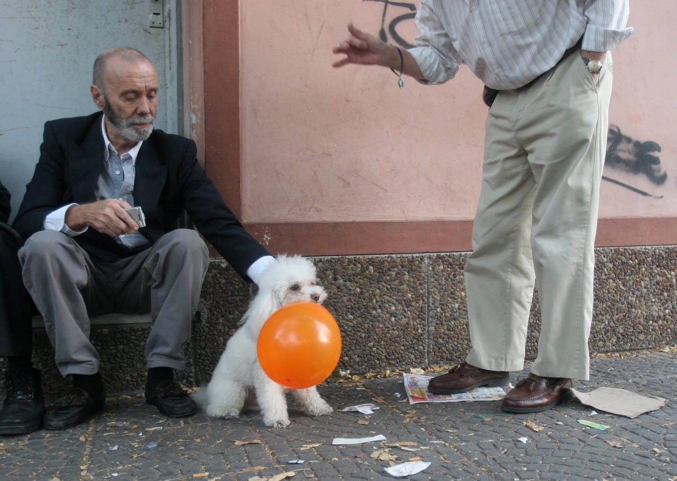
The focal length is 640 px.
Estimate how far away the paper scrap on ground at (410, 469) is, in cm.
218.8
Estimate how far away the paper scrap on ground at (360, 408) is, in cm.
293.9
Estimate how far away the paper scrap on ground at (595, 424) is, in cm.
260.4
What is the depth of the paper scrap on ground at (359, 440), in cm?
248.6
